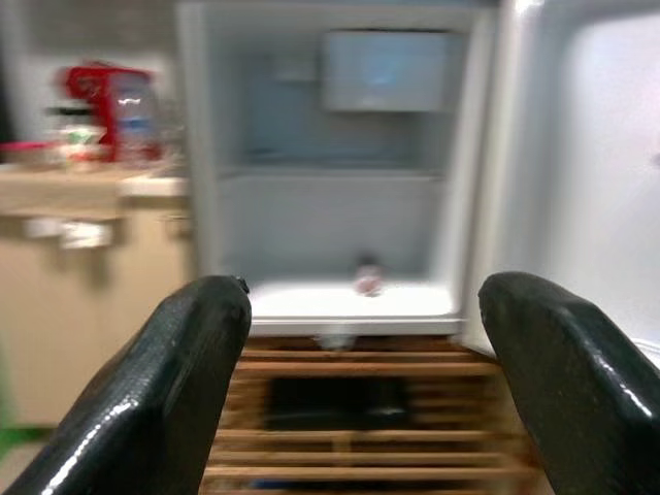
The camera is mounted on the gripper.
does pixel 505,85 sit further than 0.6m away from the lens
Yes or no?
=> no
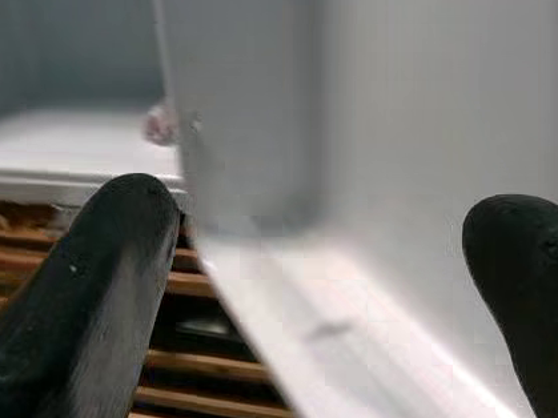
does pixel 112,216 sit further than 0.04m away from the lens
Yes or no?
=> yes
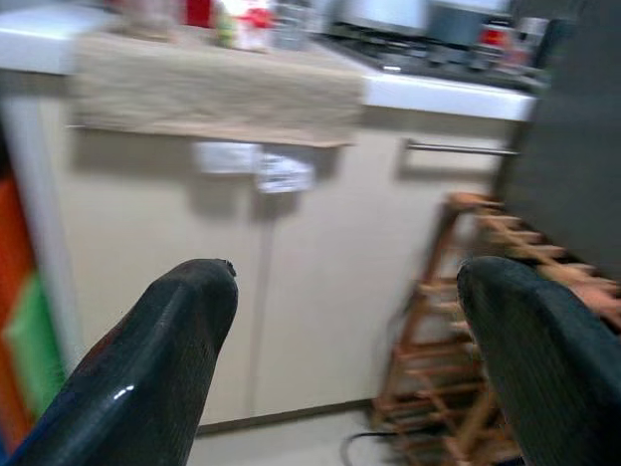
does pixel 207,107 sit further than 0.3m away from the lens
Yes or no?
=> yes
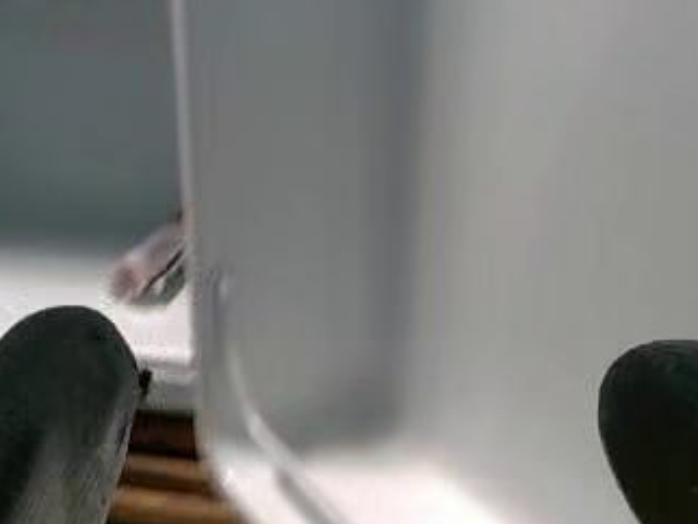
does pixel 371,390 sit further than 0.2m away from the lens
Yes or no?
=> yes
